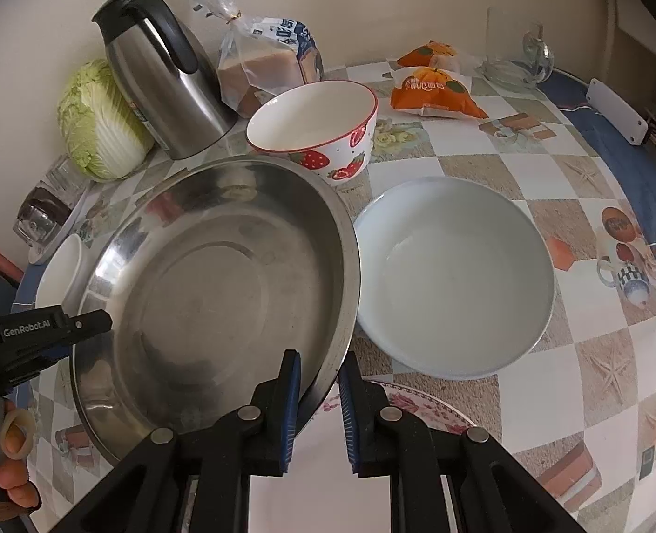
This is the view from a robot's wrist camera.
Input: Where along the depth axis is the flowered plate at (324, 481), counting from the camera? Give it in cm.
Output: 13.3
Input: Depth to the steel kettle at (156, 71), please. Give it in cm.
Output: 24.4
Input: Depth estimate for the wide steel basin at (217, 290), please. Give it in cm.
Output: 18.6
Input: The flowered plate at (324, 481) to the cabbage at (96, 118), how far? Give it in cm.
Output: 49.3
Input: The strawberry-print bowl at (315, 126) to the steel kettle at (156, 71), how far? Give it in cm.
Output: 22.1
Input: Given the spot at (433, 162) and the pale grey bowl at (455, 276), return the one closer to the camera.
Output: pale grey bowl at (455, 276)
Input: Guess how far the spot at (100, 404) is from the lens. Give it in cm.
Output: 14.0
